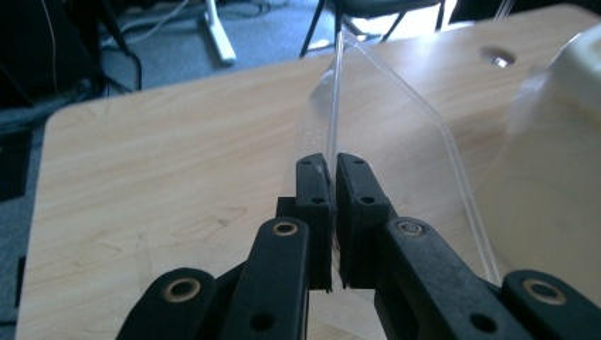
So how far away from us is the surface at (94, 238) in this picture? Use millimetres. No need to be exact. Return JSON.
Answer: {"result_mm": 238}
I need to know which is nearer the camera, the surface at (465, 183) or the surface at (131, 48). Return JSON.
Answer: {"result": "surface at (465, 183)"}
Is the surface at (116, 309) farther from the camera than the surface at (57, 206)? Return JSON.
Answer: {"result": false}
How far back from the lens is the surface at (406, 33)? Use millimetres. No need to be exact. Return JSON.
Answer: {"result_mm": 1590}
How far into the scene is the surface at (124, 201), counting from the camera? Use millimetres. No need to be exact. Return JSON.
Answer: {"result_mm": 259}
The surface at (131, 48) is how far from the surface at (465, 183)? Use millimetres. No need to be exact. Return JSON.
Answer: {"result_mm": 1712}
